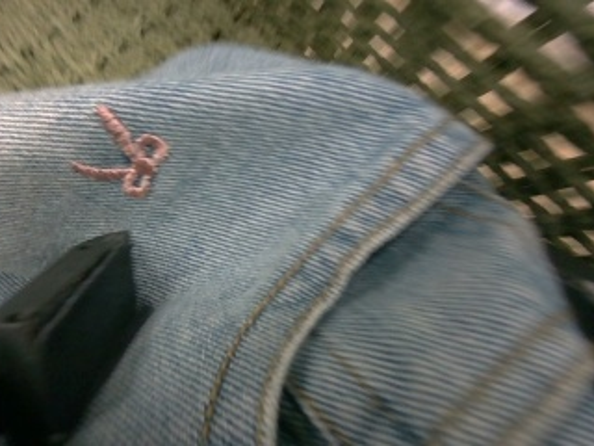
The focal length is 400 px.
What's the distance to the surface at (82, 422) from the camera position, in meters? 0.066 m
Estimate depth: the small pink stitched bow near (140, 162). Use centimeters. 8.6 cm
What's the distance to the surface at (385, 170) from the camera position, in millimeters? 74 mm
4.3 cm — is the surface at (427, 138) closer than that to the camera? No
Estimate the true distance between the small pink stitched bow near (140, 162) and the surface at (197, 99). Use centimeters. 1.9 cm
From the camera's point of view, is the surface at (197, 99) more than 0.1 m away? No
